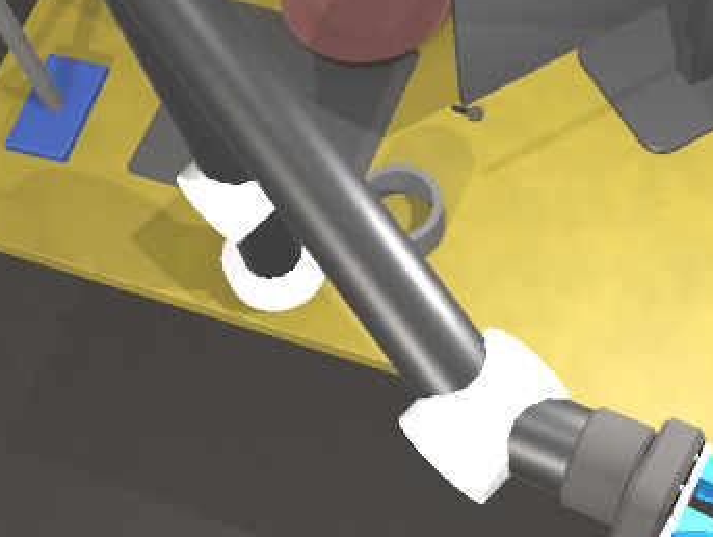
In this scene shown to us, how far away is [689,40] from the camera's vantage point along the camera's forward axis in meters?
1.31

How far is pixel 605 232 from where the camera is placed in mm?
1310

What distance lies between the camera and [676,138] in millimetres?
1336

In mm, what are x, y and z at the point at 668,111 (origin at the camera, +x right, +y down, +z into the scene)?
(335, -169, 1351)

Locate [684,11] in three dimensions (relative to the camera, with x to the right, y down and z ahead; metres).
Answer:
(0.367, -0.287, 1.404)

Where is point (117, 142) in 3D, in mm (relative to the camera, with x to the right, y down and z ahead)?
(-267, -141, 1432)

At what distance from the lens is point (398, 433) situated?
222.1 cm

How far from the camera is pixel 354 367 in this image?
89.99 inches

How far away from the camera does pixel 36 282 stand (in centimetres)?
244.2

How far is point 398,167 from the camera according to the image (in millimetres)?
1318

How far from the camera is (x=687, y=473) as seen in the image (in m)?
0.81

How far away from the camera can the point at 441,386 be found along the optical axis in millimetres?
849
